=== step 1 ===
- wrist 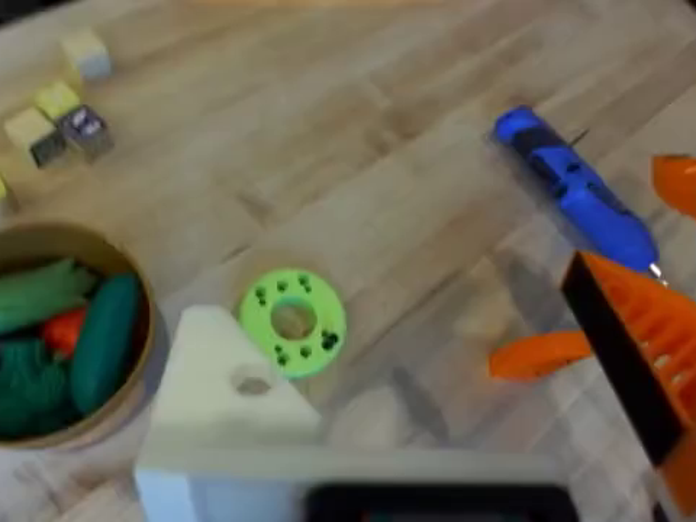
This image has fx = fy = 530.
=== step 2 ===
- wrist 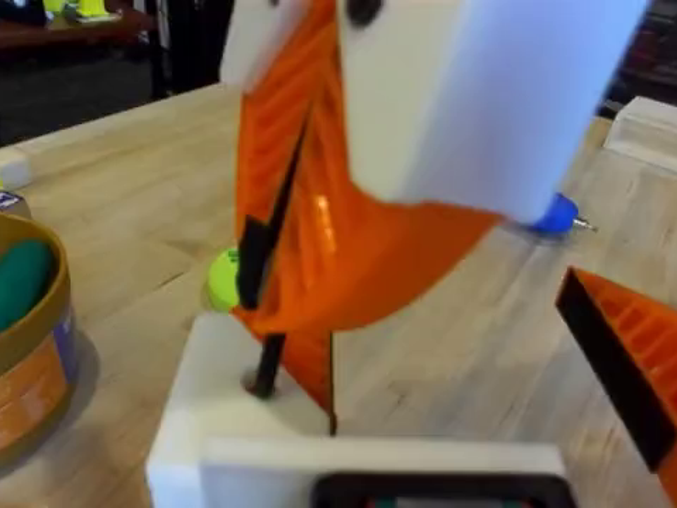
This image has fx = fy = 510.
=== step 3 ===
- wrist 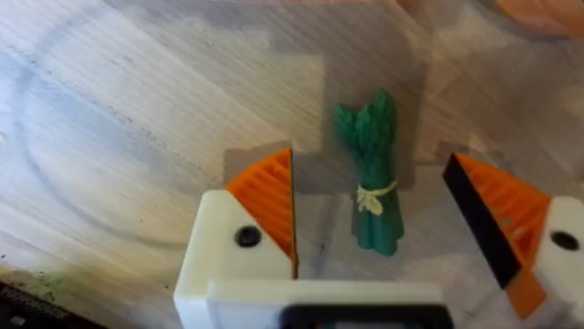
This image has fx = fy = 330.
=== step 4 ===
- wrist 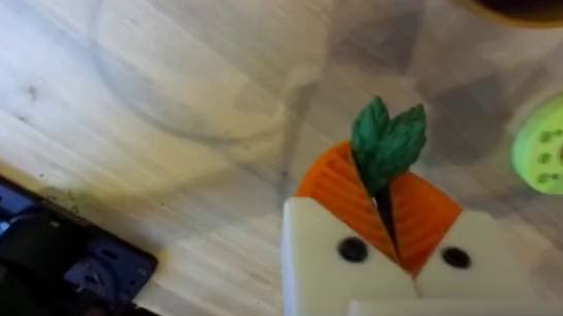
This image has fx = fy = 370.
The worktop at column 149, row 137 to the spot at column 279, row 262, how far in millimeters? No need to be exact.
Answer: 168
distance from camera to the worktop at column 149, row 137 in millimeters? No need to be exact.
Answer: 308
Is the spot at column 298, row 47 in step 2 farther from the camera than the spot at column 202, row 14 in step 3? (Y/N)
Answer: N
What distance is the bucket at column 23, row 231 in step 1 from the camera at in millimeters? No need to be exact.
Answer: 328
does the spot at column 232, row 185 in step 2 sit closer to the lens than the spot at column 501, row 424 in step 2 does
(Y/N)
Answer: N
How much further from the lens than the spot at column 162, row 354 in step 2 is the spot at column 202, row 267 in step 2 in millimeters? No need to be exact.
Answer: 81
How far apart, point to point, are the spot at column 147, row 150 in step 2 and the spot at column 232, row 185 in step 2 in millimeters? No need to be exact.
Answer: 127
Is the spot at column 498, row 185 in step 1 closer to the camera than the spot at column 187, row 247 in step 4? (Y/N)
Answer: N
